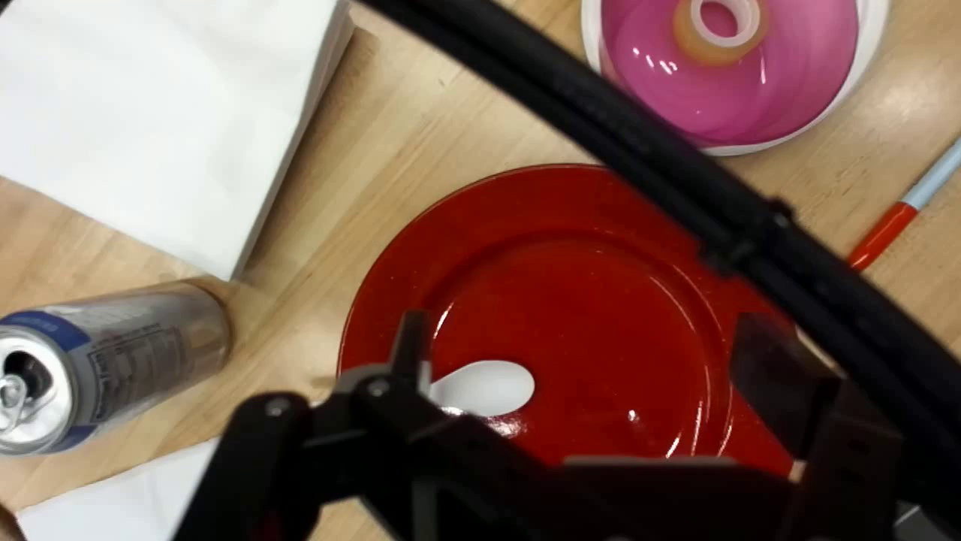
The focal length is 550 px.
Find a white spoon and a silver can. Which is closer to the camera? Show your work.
White spoon: pixel (492, 387), depth ≈ 32.6 cm
Silver can: pixel (150, 353), depth ≈ 26.9 cm
Comparison: 26.9 < 32.6
Answer: silver can
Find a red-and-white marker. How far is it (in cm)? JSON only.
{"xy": [890, 229], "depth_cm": 31.2}
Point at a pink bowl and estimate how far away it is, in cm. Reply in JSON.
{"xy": [661, 83], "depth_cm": 30.2}
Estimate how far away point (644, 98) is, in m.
0.30
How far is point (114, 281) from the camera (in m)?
0.35
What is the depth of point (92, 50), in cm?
30.5
